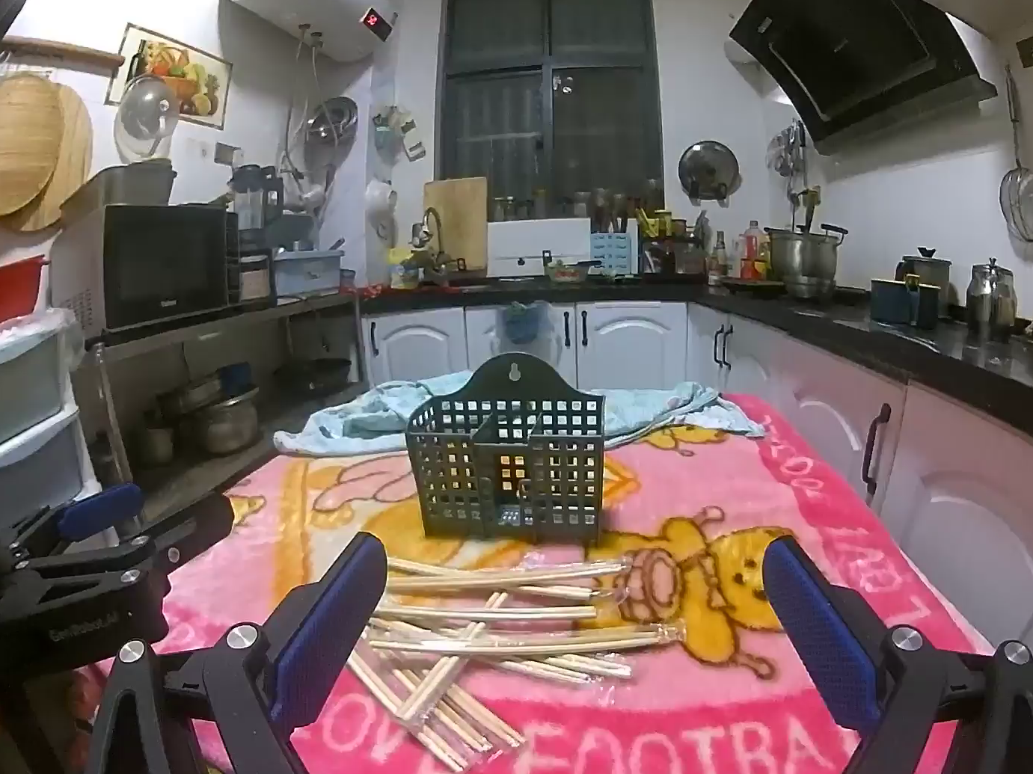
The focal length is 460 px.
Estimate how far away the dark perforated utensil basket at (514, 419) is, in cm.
43.5
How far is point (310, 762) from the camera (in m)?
0.170
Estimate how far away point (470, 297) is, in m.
1.610
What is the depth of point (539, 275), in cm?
210.9
